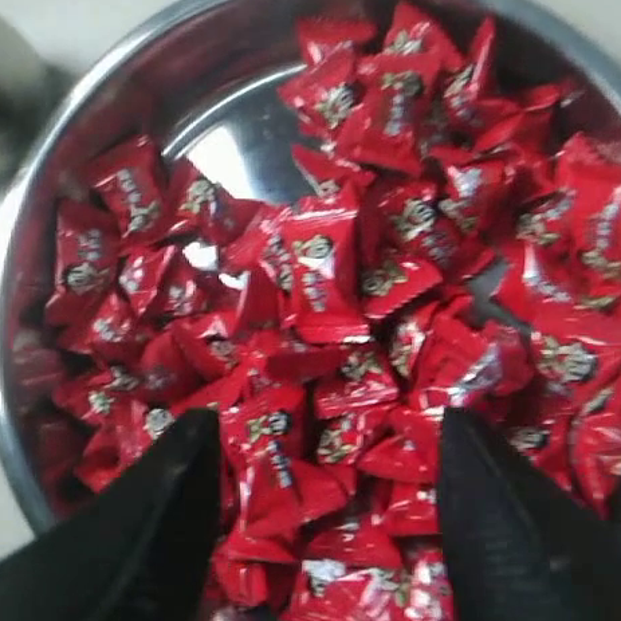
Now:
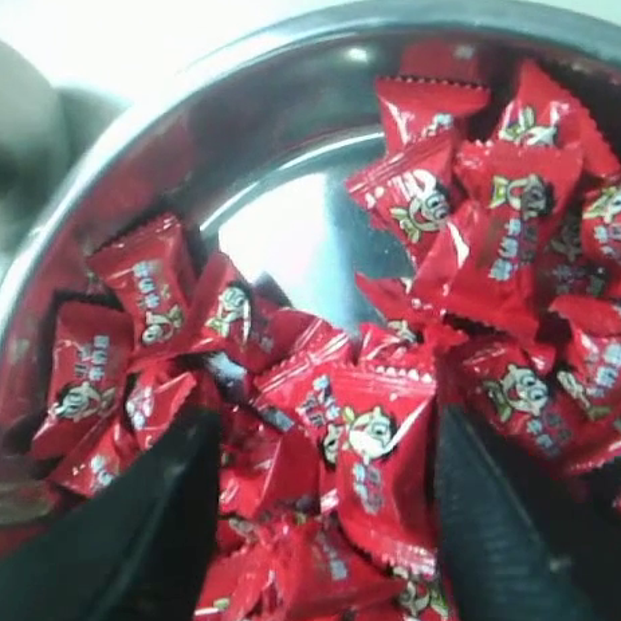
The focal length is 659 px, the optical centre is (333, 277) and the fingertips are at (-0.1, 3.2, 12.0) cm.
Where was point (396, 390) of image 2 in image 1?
[329, 221]
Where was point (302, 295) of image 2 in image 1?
[250, 189]
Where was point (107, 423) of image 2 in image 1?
[105, 295]
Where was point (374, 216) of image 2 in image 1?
[302, 113]
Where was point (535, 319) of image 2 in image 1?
[419, 164]
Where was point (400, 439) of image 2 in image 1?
[336, 248]
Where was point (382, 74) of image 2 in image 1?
[300, 17]
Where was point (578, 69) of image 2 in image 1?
[432, 1]
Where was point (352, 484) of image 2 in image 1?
[302, 290]
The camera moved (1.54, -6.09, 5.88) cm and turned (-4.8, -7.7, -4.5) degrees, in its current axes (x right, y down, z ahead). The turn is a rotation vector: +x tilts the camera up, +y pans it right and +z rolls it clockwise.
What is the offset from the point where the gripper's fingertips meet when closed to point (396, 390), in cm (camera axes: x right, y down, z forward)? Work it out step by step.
Match in image 1: (329, 221)
Lens distortion: small
Without the rotation = (329, 221) rotated by (4.8, 7.7, 4.5) degrees = (425, 167)
Disparity in y = 167 - 390 = -223 px
Pixels from centre = 167 - 277 = -110 px
Depth = (focal length * move down - pixels from centre * move ahead) / disparity = (659 * (-6.09) - (-110) * 5.88) / (-223) = (-4013.31 - (-646.8)) / (-223) = -3366.51 / (-223) = 15.1 cm
Right of the camera = (x - centre x) * depth / focal length = (396 - 333) * 15.1 / 659 = 1.4 cm
Down from the camera = (y - centre y) * depth / focal length = (390 - 277) * 15.1 / 659 = 2.6 cm
From the fingertips = (right, down, depth) - fingertips = (1.4, 2.6, 15.1) - (-0.1, 3.2, 12.0) = (1.5, -0.6, 3.1) cm
Between the fingers? no
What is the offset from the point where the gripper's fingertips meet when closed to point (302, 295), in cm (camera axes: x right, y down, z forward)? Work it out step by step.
Match in image 1: (250, 189)
Lens distortion: small
Without the rotation = (250, 189) rotated by (4.8, 7.7, 4.5) degrees = (348, 130)
Disparity in y = 130 - 295 = -165 px
Pixels from centre = 130 - 277 = -147 px
Depth = (focal length * move down - pixels from centre * move ahead) / disparity = (659 * (-6.09) - (-147) * 5.88) / (-165) = (-4013.31 - (-864.36)) / (-165) = -3148.95 / (-165) = 19.1 cm
Right of the camera = (x - centre x) * depth / focal length = (302 - 333) * 19.1 / 659 = -0.9 cm
Down from the camera = (y - centre y) * depth / focal length = (295 - 277) * 19.1 / 659 = 0.5 cm
From the fingertips = (right, down, depth) - fingertips = (-0.9, 0.5, 19.1) - (-0.1, 3.2, 12.0) = (-0.8, -2.7, 7.1) cm
Between the fingers? no
